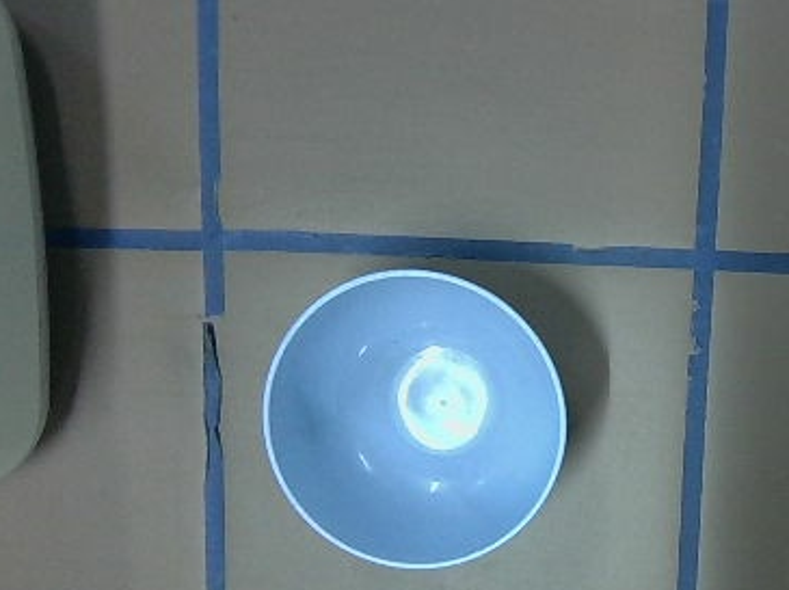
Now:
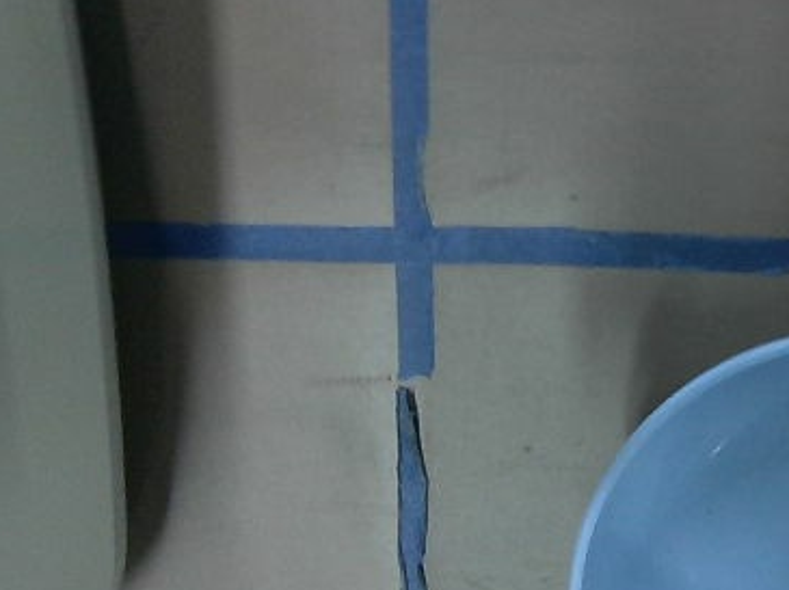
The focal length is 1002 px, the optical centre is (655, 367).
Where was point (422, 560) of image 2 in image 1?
[218, 425]
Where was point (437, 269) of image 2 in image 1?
[226, 253]
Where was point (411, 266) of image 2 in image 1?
[211, 252]
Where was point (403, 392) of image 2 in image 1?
[207, 324]
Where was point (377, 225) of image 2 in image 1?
[192, 229]
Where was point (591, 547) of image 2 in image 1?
[276, 388]
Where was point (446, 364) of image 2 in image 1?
[231, 308]
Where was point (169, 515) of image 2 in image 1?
[74, 397]
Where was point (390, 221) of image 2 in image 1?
[199, 227]
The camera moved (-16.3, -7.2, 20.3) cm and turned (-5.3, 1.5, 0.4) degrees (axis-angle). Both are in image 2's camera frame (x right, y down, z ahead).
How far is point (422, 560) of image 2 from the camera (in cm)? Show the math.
In image 1: (218, 425)
Lens distortion: small
Without the rotation = (218, 425) rotated by (5.3, -1.5, -0.4) degrees = (187, 336)
Parallax in x = 187 - 422 = -235 px
Pixels from centre = 187 - 655 = -468 px
Depth = (focal length * move right - pixels from centre * move ahead) / parallax = (1002 * (-16.3) - (-468) * 20.3) / (-235) = (-16332.6 - (-9500.4)) / (-235) = -6832.2 / (-235) = 29.1 cm
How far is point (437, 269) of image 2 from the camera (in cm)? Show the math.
In image 1: (226, 253)
Lens distortion: small
Without the rotation = (226, 253) rotated by (5.3, -1.5, -0.4) degrees = (187, 159)
Parallax in x = 187 - 437 = -250 px
Pixels from centre = 187 - 655 = -468 px
Depth = (focal length * move right - pixels from centre * move ahead) / parallax = (1002 * (-16.3) - (-468) * 20.3) / (-250) = (-16332.6 - (-9500.4)) / (-250) = -6832.2 / (-250) = 27.3 cm
